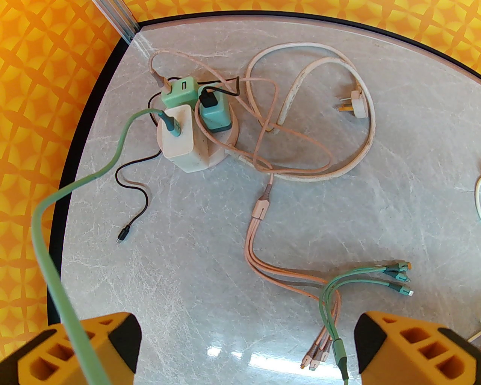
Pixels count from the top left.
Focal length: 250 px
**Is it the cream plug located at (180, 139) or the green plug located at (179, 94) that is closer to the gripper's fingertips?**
The cream plug

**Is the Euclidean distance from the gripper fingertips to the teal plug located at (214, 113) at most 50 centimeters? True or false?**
True

